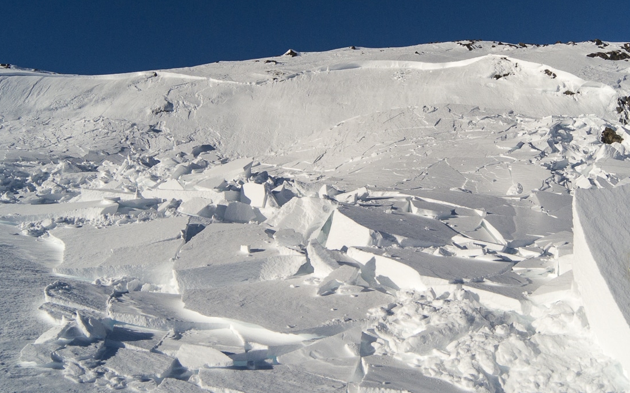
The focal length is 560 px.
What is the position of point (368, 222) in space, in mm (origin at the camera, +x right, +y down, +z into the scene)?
(580, 281, 5919)

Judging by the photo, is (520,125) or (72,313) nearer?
(72,313)

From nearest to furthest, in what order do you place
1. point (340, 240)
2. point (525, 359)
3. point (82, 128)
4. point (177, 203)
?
point (525, 359) → point (340, 240) → point (177, 203) → point (82, 128)

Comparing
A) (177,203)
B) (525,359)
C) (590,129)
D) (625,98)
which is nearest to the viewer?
(525,359)

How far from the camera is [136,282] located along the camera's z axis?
546 centimetres

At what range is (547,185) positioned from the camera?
8.56 m

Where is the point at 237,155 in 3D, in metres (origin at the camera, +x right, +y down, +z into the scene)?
(-2.04, -1.10, 15.70)

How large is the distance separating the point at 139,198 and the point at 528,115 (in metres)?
10.2

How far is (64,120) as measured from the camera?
57.4 ft

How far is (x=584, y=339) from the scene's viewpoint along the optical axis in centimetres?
338

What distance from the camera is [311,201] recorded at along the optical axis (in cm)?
642

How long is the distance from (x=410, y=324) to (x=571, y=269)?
1.37 metres

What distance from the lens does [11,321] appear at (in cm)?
454

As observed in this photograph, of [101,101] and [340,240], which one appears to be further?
[101,101]

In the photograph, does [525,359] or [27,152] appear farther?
[27,152]

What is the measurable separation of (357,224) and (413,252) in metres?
0.72

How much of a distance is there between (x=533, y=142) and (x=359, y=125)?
5.03 metres

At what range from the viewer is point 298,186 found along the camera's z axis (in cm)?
911

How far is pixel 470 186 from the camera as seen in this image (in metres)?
8.88

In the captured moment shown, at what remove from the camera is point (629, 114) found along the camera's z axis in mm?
13750

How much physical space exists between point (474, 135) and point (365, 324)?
28.9 feet

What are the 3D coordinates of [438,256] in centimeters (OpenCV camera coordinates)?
(117, 57, 513)

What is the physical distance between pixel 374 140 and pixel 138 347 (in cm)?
969
